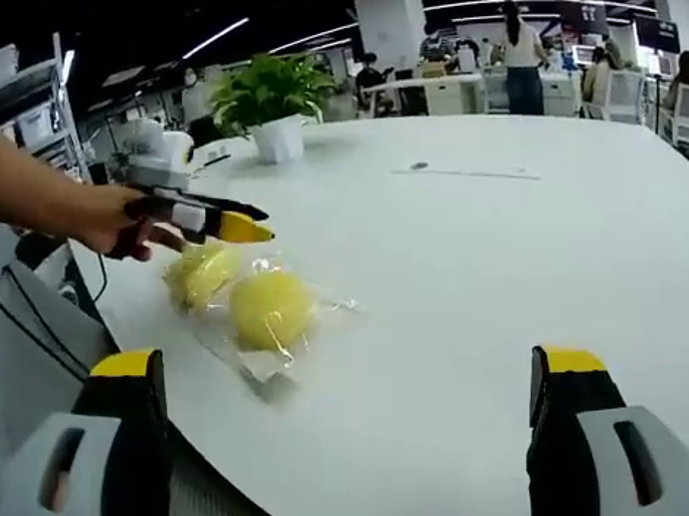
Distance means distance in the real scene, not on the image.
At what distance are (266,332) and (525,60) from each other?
9.552ft

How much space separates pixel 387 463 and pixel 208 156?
4.822 feet

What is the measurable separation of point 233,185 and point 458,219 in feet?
1.99

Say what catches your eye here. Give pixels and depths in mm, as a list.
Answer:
- big round white table (581, 267): 262 mm
- potted plant (266, 98): 730 mm

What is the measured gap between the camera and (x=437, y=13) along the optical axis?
4.70 meters

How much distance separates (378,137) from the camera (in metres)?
0.92

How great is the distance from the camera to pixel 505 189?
0.45 metres

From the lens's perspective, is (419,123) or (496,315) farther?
(419,123)

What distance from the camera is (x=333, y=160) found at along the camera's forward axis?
782 millimetres

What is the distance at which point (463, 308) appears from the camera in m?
0.27

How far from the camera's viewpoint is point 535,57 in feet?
6.16

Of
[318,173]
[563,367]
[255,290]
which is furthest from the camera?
[318,173]

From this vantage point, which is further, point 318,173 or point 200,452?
point 318,173

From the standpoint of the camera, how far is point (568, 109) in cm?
215.6

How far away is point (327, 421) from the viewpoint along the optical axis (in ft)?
0.68

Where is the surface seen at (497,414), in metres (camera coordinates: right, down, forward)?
(0.104, 0.113, 0.177)

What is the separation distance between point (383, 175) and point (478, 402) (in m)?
0.50

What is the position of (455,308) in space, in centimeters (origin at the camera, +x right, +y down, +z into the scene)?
(10.2, 4.9, 27.3)
